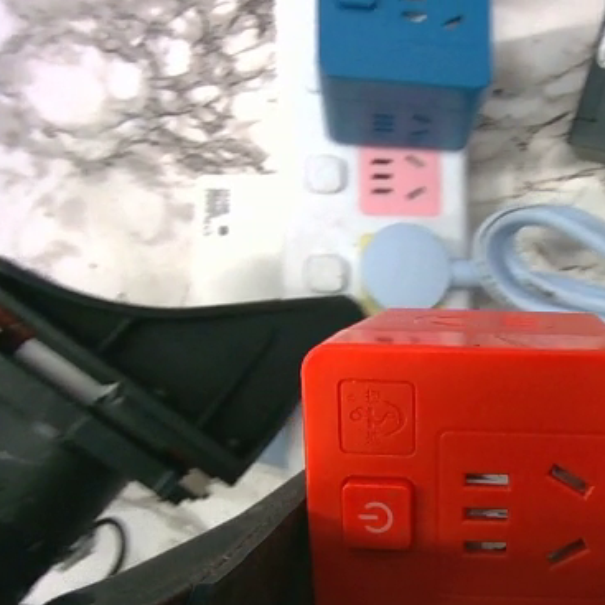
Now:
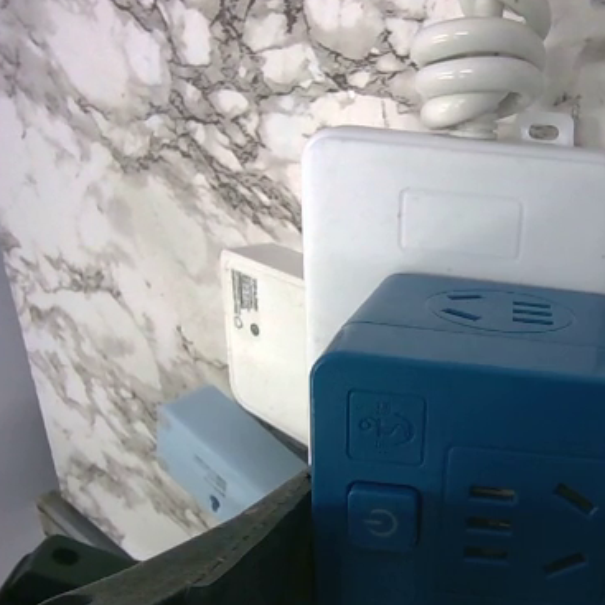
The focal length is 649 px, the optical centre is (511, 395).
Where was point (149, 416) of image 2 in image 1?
hidden
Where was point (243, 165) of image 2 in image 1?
[210, 136]
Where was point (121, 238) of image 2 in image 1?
[68, 233]
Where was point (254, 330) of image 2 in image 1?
[223, 231]
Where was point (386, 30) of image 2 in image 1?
hidden
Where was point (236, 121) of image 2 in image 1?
[208, 106]
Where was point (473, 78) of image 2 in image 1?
out of view
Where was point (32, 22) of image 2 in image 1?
[9, 79]
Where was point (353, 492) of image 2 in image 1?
moved
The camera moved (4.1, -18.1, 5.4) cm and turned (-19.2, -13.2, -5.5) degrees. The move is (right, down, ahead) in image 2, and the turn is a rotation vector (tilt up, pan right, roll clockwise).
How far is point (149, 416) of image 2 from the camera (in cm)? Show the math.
Same point in image 1: hidden, so can't triangulate
Depth by eye ≈ 40.1 cm
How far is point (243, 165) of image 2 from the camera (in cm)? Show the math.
Same point in image 1: (210, 136)
Lens distortion: small
Without the rotation = (210, 136) rotated by (19.2, 13.2, 5.5) degrees = (373, -158)
Parallax in y = -158 − 165 = -323 px
Pixels from centre = -158 − 395 = -553 px
Depth = (focal length × move down − pixels from centre × move ahead) / parallax = (649 × (-18.1) − (-553) × 5.4) / (-323) = (-11746.9 − (-2986.2)) / (-323) = -8760.7 / (-323) = 27.1 cm
